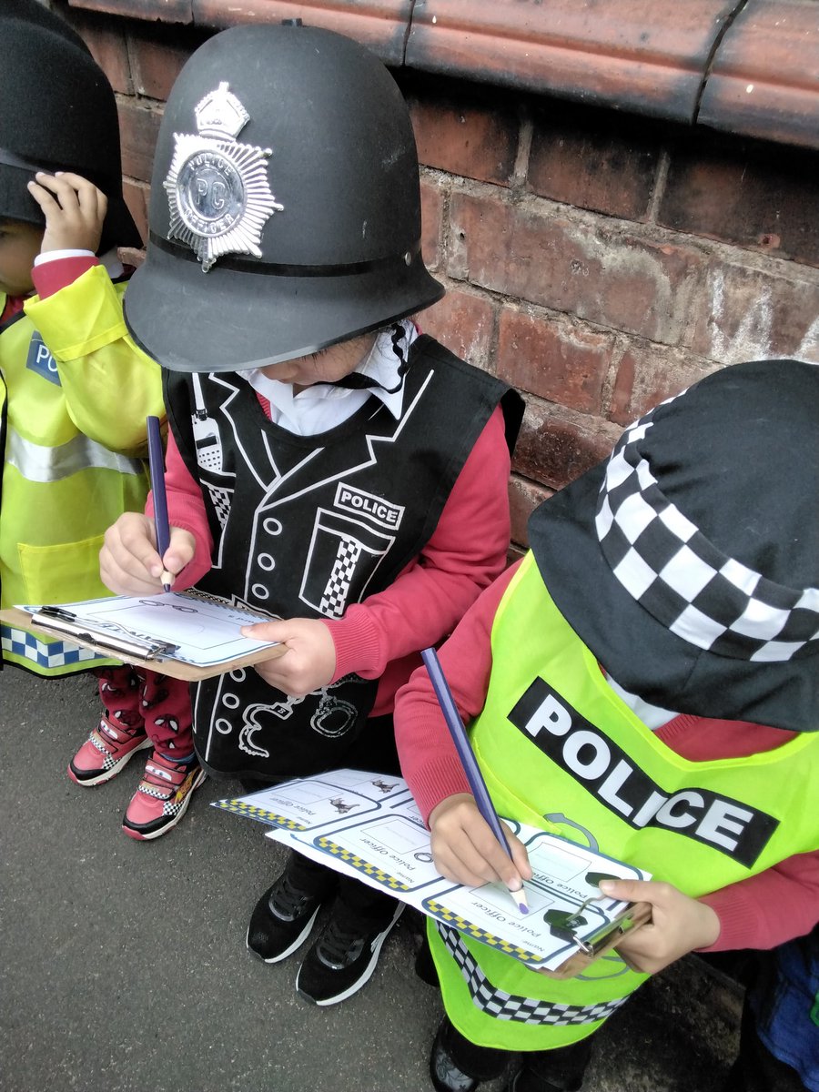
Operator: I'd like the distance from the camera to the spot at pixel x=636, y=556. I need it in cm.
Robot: Maybe 64.4 centimeters.
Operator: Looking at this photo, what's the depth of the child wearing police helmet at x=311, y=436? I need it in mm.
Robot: It's roughly 885 millimeters from the lens.
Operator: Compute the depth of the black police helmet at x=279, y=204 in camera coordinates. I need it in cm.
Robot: It's roughly 75.5 centimeters from the lens.
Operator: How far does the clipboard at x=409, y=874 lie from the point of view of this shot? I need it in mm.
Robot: I'd say 765 millimeters.
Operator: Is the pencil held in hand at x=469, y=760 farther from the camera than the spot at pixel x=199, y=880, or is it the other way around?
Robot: The spot at pixel x=199, y=880 is the more distant one.
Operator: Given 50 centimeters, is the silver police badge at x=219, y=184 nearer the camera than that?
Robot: No.
